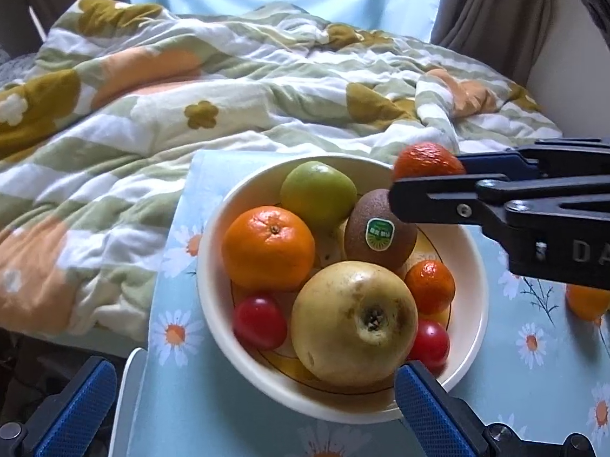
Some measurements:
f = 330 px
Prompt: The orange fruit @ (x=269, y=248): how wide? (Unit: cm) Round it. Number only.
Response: 6

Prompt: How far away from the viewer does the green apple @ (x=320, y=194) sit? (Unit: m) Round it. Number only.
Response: 0.22

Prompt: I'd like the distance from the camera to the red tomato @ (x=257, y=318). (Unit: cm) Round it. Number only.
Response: 19

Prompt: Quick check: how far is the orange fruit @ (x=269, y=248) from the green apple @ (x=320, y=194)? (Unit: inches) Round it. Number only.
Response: 2

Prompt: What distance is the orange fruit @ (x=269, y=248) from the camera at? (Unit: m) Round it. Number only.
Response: 0.19

